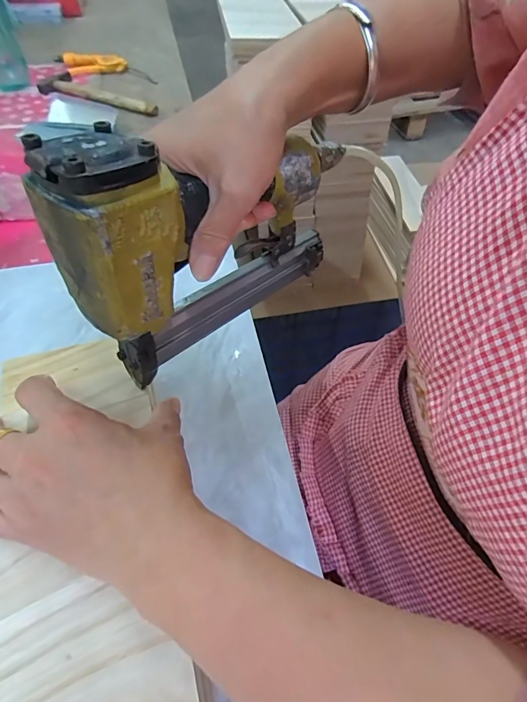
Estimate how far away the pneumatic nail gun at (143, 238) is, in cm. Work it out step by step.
Edge pixels: (23, 156), (342, 156)
Real size ≈ 21.8 cm
Size in pixels = 342 - 23 = 319 px
Focal length ≈ 410 px
Distance = focal length * real size / size in pixels = 410 * 21.8 / 319 = 28.0 cm
